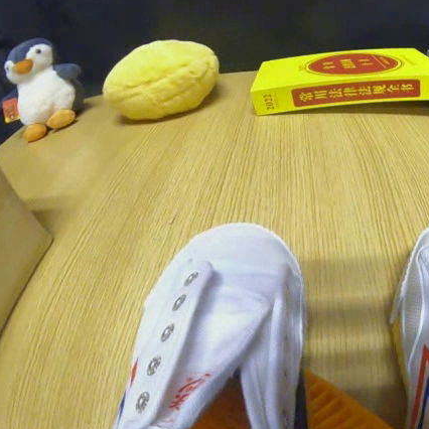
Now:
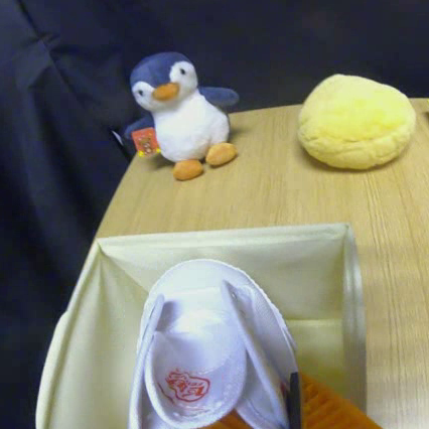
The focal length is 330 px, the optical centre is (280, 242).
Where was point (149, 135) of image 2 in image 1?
[13, 104]
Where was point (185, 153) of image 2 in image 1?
[31, 117]
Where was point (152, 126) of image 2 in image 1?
[16, 96]
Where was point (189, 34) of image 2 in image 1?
[87, 28]
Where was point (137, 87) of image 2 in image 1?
[6, 64]
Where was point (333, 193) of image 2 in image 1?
[117, 140]
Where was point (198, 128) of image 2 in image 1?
[43, 96]
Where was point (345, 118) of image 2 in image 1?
[128, 66]
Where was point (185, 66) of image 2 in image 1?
[42, 47]
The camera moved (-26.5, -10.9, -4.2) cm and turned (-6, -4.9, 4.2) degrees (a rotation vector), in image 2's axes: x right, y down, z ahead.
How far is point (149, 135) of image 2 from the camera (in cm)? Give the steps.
In image 1: (13, 104)
Lens distortion: too large to triangulate
Depth ~ 44.2 cm
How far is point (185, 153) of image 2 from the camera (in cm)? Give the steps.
In image 1: (31, 117)
Lens distortion: too large to triangulate
Depth ~ 45.9 cm
